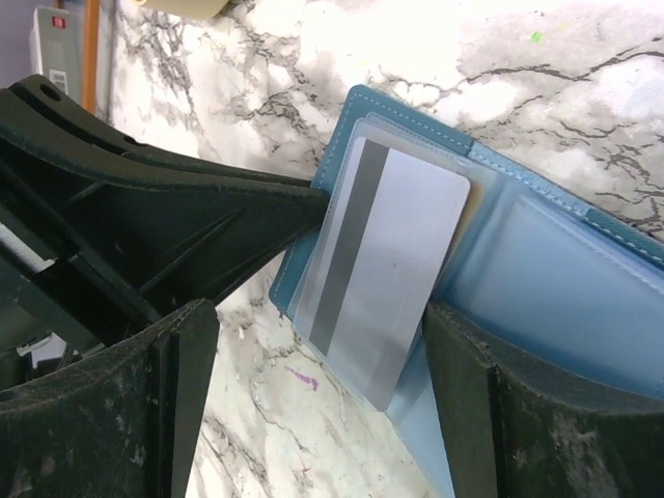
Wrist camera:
Input: Can you tell how far point (261, 68) is from the camera? A rough figure will do. Don't use digits.
Output: twenty-four centimetres
Input: Point (611, 267) vs the grey-striped card at (389, 259): is the first one nearer the camera?
Output: yes
Input: Is point (486, 343) nearer the camera than point (320, 60), or is it the reverse?
Output: point (486, 343)
